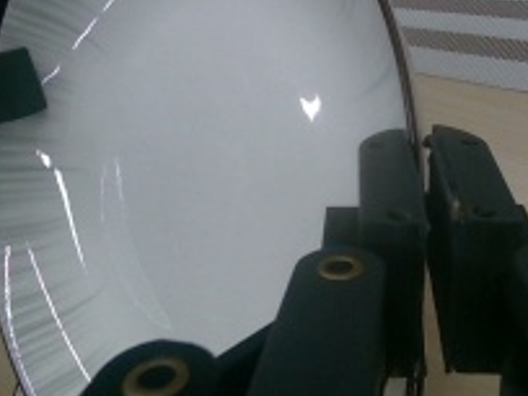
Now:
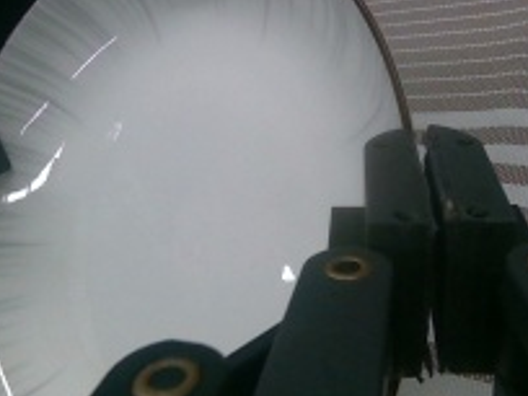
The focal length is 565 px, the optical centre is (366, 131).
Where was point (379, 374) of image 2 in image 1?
on the gripper
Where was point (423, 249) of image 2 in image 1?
on the gripper
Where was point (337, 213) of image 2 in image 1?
on the gripper
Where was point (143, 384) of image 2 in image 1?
on the gripper
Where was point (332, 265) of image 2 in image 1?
on the gripper
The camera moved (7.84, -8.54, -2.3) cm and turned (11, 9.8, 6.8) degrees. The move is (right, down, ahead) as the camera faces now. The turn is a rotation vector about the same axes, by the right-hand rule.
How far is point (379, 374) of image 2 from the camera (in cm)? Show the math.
Same point in image 1: it moves with the camera, so can't triangulate
Depth by eye ≈ 5.3 cm
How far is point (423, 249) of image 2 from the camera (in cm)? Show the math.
Same point in image 1: it moves with the camera, so can't triangulate
Depth by eye ≈ 7.6 cm
